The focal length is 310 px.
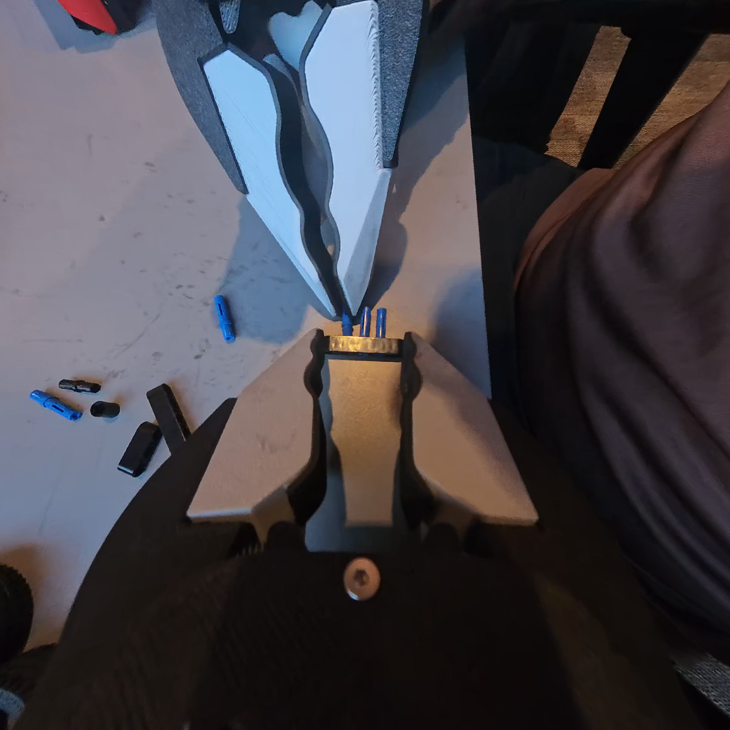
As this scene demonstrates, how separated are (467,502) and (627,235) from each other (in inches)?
7.47

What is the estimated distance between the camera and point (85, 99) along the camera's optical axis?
194 mm

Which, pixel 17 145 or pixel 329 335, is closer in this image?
pixel 329 335

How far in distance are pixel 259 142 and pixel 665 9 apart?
313 mm

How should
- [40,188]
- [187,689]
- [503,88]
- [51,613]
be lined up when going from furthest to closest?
1. [503,88]
2. [40,188]
3. [51,613]
4. [187,689]

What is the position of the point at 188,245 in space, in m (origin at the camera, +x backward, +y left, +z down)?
(-0.169, 0.097, -0.066)

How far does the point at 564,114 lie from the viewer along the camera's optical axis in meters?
1.041

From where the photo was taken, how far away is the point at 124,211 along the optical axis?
0.174m

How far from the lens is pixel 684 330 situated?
139 millimetres

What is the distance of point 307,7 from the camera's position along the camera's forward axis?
0.338 ft

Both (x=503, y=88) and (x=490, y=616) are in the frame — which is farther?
(x=503, y=88)

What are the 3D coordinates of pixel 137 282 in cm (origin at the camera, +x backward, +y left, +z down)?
(-16.4, 12.1, -4.4)

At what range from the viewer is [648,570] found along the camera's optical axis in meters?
0.189

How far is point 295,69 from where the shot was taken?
0.405ft

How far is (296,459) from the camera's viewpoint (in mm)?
74

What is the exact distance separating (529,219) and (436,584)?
30.7 cm

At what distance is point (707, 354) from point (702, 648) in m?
0.224

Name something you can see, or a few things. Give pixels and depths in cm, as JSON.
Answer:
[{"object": "short black beam", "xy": [364, 345], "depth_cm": 14.7}, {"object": "table", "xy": [99, 237], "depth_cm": 17.0}, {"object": "black bush", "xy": [104, 408], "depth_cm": 14.0}, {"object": "loose blue pin", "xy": [224, 318], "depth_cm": 15.3}, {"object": "black pin", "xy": [79, 386], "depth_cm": 14.5}, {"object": "longer blue pin", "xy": [55, 405], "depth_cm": 14.3}]
